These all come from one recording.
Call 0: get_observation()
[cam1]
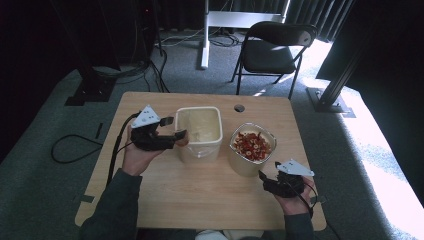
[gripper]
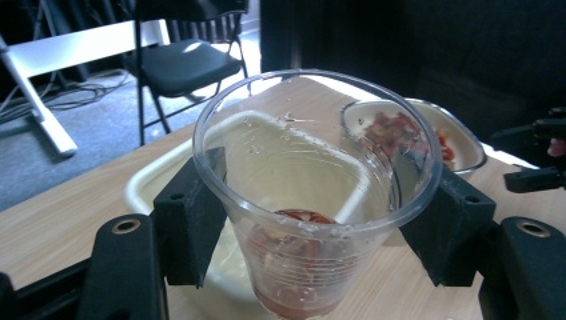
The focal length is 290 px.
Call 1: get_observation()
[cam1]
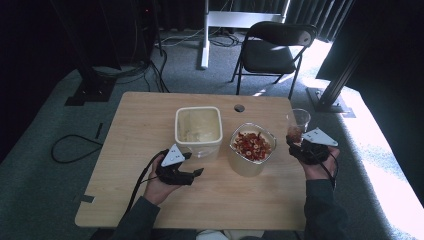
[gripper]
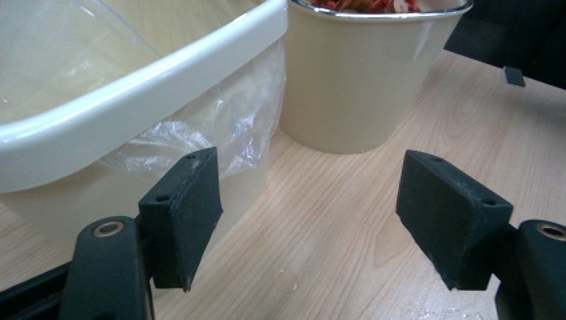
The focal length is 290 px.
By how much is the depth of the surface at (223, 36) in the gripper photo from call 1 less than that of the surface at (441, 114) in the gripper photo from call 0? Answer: 25 cm
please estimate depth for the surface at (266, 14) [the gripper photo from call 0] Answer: 141 cm
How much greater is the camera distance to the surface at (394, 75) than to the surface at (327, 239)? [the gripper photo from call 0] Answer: 134 cm
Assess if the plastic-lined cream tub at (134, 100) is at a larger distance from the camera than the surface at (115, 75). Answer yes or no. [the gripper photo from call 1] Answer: no
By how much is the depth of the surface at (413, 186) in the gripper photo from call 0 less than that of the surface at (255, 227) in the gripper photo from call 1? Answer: 13 cm
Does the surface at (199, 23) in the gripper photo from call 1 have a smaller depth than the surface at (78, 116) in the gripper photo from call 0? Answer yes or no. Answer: yes
